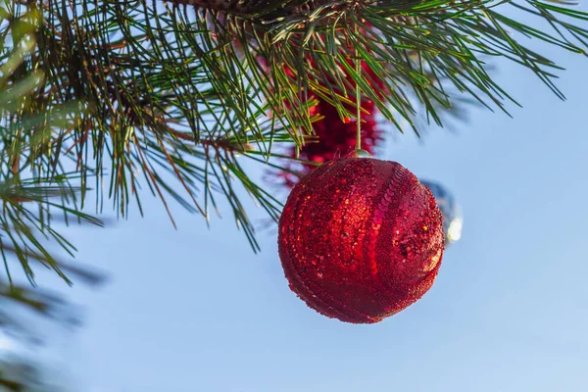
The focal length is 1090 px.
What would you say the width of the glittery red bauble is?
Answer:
7.5cm
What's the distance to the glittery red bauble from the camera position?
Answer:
49.0cm
